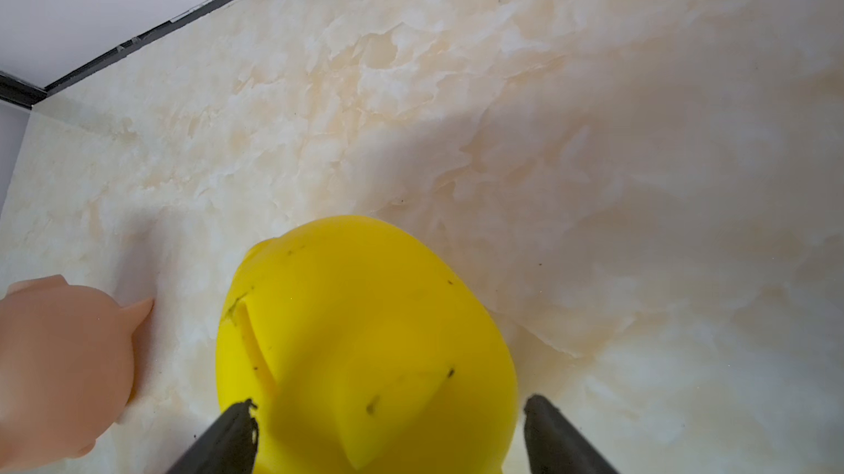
- Report fingertip-to-yellow pig at [358, 305] range. Answer in millimeters.
- ~29 mm.
